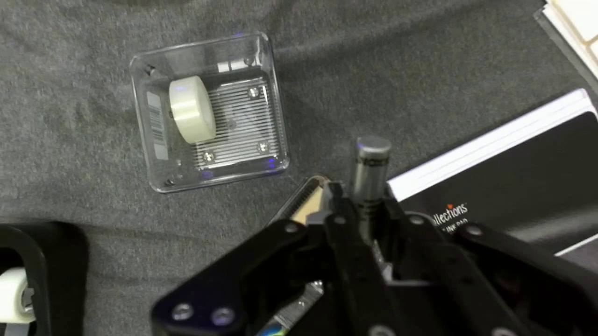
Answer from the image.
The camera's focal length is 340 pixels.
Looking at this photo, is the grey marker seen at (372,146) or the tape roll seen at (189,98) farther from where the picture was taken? Of the grey marker seen at (372,146) and the tape roll seen at (189,98), the more remote from the camera is the tape roll.
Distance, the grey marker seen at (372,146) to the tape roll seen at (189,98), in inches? The straight-line distance between the grey marker seen at (372,146) and the tape roll seen at (189,98) is 7.0in.
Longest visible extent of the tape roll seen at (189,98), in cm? The actual length of the tape roll seen at (189,98) is close to 5.2cm.
